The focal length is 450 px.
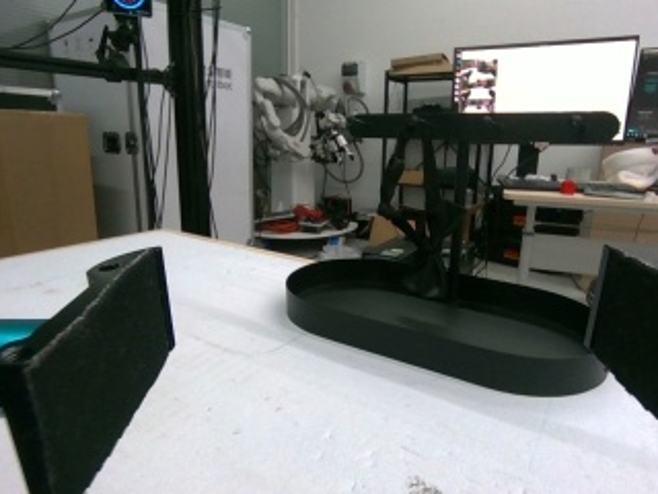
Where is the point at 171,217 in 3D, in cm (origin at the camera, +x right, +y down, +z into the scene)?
(-71.6, -13.5, 203.7)

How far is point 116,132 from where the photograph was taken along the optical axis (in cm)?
218.6

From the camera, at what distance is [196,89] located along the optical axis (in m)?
1.424

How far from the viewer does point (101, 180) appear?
2.338 meters

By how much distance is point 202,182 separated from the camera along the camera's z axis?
4.971 feet

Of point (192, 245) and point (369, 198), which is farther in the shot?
point (369, 198)

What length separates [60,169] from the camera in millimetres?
1859

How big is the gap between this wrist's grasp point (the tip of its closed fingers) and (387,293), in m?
0.396

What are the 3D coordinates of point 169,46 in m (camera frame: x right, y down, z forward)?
(-0.496, -0.624, 1.385)

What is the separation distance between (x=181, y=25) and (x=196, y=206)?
56.3 centimetres

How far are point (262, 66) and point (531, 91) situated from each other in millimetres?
2423

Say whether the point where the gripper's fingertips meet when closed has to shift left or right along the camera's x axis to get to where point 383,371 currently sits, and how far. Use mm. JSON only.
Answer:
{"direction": "right", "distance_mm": 32}

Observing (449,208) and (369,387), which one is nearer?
(369,387)

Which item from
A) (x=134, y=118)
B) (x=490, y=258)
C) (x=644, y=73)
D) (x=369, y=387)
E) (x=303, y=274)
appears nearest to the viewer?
(x=369, y=387)

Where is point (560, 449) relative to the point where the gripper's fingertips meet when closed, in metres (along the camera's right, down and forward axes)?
(0.125, 0.112, 0.146)

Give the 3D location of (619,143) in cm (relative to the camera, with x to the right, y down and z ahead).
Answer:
(101.7, -36.3, 154.8)

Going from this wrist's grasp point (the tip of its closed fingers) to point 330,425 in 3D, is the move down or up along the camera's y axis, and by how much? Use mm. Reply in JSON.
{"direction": "down", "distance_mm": 104}

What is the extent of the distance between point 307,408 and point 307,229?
2.833m

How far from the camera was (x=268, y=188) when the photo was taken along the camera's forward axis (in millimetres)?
3263

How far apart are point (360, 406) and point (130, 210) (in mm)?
2248

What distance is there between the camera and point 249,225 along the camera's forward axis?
9.187 feet

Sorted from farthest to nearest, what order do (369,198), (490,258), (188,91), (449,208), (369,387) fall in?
(369,198), (490,258), (188,91), (449,208), (369,387)

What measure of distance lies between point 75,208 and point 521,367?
2.060m

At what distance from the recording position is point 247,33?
2485 mm

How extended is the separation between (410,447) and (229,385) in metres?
0.133

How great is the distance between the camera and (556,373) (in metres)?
0.303

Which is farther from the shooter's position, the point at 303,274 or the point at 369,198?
the point at 369,198
